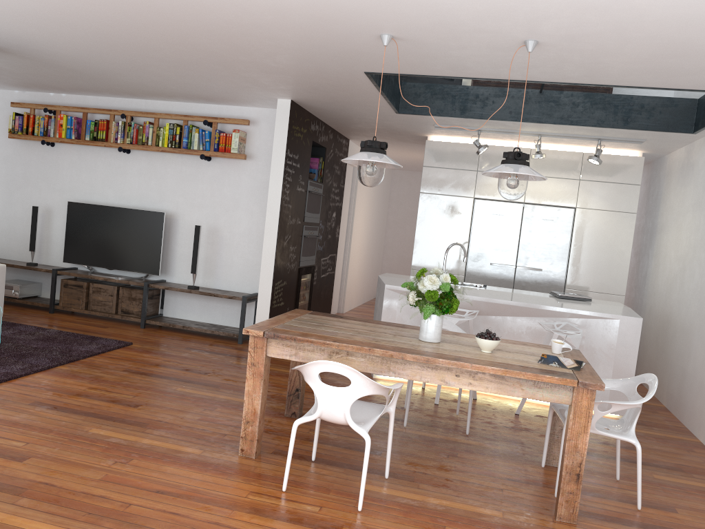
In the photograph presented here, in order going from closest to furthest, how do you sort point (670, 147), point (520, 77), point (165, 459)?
point (165, 459)
point (520, 77)
point (670, 147)

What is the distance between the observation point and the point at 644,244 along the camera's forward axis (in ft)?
23.8

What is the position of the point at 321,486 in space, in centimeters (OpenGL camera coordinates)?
(-16, -116, -318)

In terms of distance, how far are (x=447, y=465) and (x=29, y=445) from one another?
2.35 metres

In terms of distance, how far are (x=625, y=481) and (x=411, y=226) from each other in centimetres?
842

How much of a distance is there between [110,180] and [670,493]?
6.25 metres

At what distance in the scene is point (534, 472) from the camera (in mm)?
3708

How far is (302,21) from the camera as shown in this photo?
3.55m

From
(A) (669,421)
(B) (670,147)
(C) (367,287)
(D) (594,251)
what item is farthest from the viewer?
(C) (367,287)

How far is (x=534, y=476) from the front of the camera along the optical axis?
363 centimetres

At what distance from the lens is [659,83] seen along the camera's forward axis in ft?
13.1

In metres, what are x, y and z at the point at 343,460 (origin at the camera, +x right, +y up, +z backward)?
(-0.05, -1.14, -3.56)

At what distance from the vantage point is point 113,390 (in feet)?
14.3

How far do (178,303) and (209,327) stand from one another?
583 mm

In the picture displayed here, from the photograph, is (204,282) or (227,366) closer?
(227,366)

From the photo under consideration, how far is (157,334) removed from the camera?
6392mm

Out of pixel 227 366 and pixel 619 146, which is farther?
pixel 619 146

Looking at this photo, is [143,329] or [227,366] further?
[143,329]

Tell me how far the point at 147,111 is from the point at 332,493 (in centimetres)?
525

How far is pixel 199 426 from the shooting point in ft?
12.6

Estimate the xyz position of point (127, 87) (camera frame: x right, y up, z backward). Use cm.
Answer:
(-231, 181, -625)

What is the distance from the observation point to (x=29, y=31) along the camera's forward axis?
4.45 m

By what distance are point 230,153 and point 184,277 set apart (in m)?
1.50
